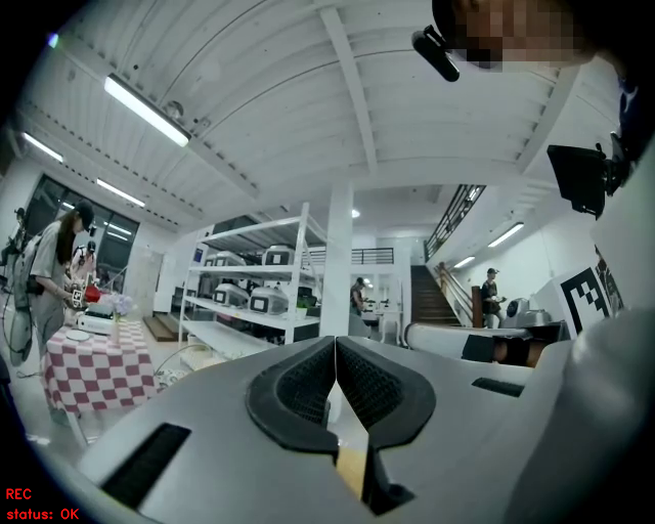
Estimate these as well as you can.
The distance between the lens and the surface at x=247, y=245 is 1.92 metres.
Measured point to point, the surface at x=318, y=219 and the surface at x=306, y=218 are 4.64 metres apart.
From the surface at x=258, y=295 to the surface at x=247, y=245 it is 0.88 metres.
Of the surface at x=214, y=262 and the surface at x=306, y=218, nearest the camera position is the surface at x=306, y=218.
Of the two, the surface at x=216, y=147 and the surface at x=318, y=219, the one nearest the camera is the surface at x=216, y=147.
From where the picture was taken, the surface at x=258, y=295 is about 1.39 metres away.
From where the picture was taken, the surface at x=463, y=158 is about 1.40 metres away.
